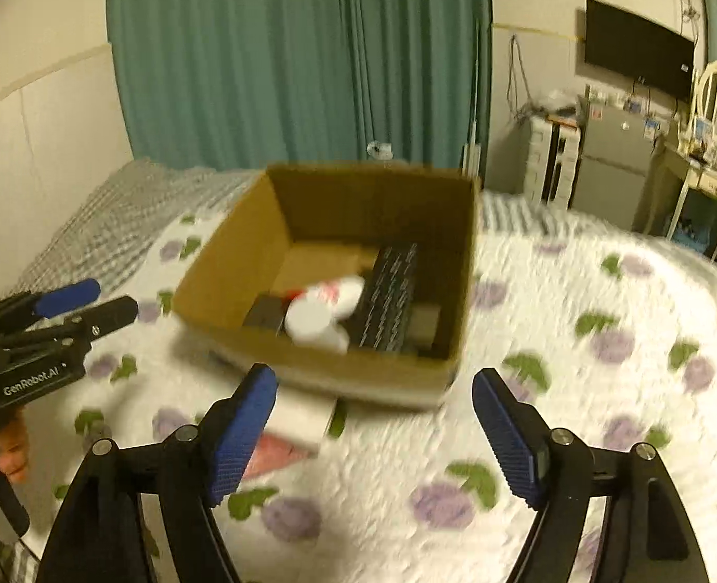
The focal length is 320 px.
Q1. Which object, the white box at <303, 419> or the point at <531, 295>, has more distance to the camera? Format: JSON
A1. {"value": "point at <531, 295>"}

Q2. Tell me the distance from the camera to the point at <165, 266>. Answer in centimeters. Format: JSON
A2. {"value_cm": 39.6}

Q3. Tell me the distance from the viewpoint to the point at <591, 195>. Answer in centimeters. Format: JSON
A3. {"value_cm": 127.8}

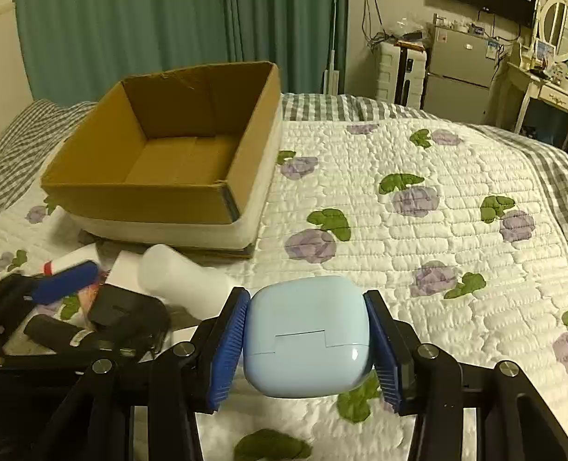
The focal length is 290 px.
Q4. Which object, the pale blue case at <309, 339> or the white slab at <177, 232>, has more distance to the camera? Format: JSON
A4. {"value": "white slab"}

Q5. Tell me the distance from the camera to the quilt at <446, 234>. Answer in centimeters. Format: JSON
A5. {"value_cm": 24.2}

Q6. Tell me the distance from the viewpoint to the cardboard box at <167, 151>. Answer in centimeters. Format: JSON
A6. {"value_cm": 36.6}

